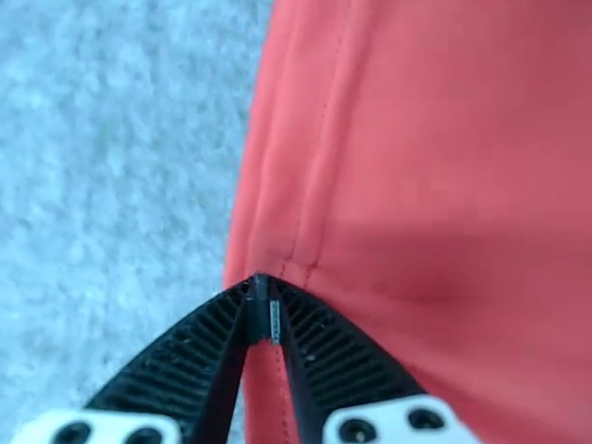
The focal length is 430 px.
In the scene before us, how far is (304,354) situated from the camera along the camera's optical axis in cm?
9.5

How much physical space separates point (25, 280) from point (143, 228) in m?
0.044

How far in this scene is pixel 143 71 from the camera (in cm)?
11.7

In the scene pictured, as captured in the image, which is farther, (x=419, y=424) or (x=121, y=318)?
(x=121, y=318)

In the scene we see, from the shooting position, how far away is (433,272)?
5.27 inches

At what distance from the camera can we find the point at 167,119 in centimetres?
12.3

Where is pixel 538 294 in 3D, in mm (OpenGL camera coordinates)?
(73, -22, -134)

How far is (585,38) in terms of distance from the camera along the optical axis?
11.7 centimetres

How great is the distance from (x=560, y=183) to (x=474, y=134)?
28mm

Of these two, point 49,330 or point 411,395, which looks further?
point 49,330

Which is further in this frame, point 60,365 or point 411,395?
point 60,365

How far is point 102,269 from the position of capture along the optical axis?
138mm

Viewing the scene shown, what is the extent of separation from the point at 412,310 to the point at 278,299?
4.7cm

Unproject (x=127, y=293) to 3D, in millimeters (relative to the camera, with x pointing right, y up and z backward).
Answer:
(-55, -23, -141)

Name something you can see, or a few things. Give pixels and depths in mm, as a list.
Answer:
- red shirt (438, 183): 128 mm

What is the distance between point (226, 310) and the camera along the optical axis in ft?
0.368

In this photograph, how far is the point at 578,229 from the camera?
0.419 ft
